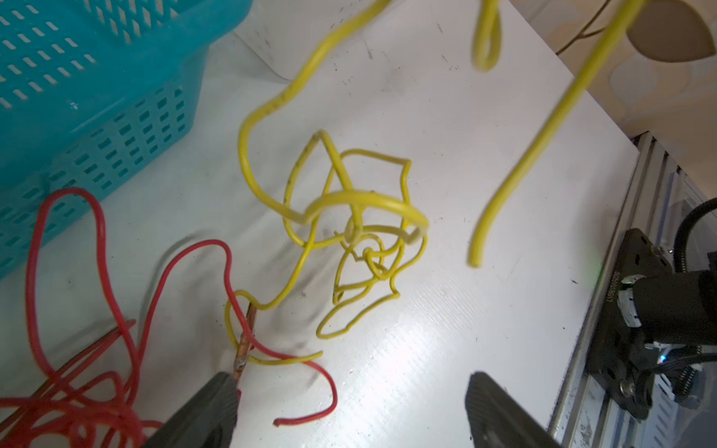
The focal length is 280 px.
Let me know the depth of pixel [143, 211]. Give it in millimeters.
Roughly 172 millimeters.
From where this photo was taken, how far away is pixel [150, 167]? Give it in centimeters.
Roughly 18.1 centimeters.
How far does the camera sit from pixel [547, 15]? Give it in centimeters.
Roughly 45.2 centimeters.
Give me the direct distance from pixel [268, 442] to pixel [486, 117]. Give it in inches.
Roughly 13.7 inches.
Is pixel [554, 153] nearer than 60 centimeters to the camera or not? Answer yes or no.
Yes.
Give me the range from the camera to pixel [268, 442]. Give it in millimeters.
Roughly 160 millimeters.
